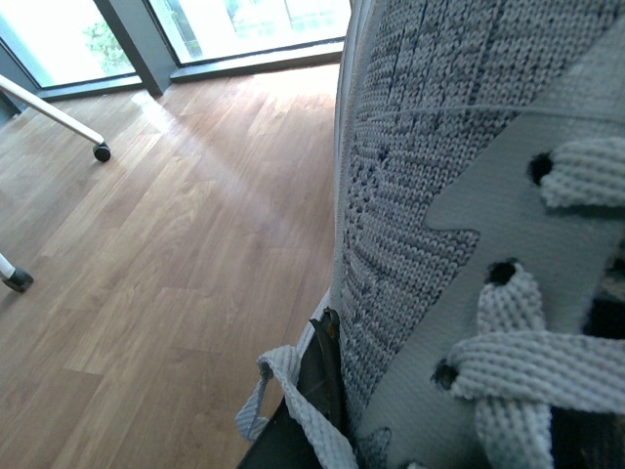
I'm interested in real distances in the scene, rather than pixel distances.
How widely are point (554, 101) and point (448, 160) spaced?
0.062ft

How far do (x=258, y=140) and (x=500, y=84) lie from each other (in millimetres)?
1148

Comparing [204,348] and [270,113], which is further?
[270,113]

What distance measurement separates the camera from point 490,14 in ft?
0.225

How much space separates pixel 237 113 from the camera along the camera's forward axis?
133.0cm

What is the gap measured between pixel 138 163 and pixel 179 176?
23.1 centimetres

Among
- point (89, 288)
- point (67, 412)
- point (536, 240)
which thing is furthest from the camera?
point (89, 288)

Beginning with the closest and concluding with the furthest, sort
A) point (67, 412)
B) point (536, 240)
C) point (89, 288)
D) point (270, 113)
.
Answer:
point (536, 240) → point (67, 412) → point (89, 288) → point (270, 113)

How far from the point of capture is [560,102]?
0.064 meters

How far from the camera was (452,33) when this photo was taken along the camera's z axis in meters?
0.073

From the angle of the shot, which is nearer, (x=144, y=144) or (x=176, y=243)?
(x=176, y=243)

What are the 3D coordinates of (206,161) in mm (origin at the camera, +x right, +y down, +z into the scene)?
(-315, -233, 1161)

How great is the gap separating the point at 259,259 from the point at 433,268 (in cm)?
76.0

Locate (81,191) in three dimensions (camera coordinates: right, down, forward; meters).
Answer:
(-0.749, -0.159, 1.256)

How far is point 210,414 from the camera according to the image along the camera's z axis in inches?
24.51

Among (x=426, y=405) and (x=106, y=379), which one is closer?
(x=426, y=405)

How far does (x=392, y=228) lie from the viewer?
7.6cm

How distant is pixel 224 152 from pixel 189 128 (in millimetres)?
270

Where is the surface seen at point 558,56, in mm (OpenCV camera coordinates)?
(41, -31, 65)

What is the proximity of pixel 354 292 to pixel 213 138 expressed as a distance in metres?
1.261

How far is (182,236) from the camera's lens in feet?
3.100

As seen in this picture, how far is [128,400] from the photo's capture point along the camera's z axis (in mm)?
688

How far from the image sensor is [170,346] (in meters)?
0.737
